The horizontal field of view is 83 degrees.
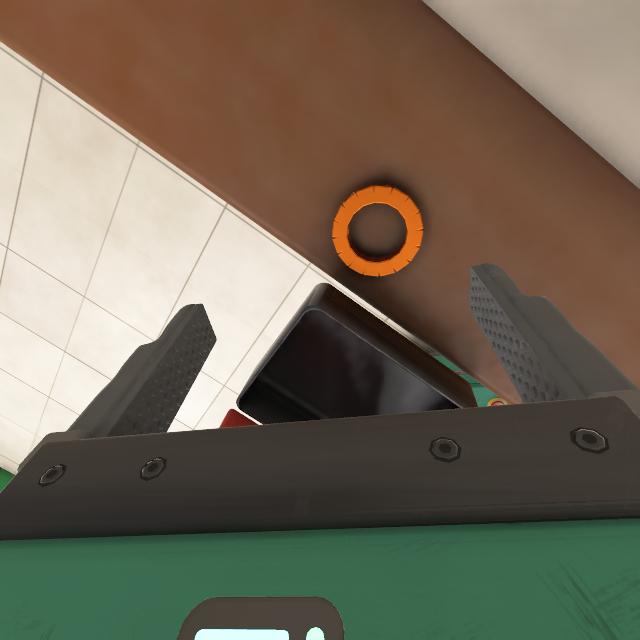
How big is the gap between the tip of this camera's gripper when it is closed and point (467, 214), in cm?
15.2

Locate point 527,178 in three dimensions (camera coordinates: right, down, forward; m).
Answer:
(0.135, -0.092, 0.233)

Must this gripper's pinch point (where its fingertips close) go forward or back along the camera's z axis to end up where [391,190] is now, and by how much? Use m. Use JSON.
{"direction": "forward", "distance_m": 0.086}

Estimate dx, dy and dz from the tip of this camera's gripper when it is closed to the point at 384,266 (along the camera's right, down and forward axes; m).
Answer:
(0.042, -0.033, 0.109)

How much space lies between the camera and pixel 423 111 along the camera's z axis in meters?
0.226

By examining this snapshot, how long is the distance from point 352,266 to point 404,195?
60 millimetres

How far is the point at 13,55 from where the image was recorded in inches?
38.72

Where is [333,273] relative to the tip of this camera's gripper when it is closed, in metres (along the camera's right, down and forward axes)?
(0.005, -0.031, 0.132)

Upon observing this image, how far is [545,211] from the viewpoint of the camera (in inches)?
9.44

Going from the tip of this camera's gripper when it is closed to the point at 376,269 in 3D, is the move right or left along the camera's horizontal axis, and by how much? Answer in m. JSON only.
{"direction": "right", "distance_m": 0.036}

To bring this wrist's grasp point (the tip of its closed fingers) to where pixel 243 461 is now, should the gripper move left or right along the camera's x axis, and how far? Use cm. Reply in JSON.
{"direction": "left", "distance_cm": 1.9}

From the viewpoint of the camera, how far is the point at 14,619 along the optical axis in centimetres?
4.6

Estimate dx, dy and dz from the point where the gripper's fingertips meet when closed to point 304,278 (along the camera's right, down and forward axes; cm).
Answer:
(-5.4, -12.5, 97.8)

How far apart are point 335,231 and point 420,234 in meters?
0.059

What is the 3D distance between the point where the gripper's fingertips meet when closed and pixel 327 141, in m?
0.146

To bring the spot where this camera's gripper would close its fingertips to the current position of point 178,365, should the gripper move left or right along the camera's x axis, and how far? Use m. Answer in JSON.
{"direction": "left", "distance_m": 0.057}

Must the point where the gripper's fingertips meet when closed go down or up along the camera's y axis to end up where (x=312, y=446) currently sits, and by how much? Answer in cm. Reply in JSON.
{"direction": "down", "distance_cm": 2.8}

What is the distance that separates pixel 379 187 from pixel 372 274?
6.1cm

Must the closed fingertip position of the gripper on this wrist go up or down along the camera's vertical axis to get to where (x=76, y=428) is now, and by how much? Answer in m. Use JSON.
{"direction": "down", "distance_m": 0.035}

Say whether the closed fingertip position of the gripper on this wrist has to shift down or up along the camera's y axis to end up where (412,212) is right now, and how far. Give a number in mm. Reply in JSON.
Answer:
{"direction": "up", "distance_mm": 67}
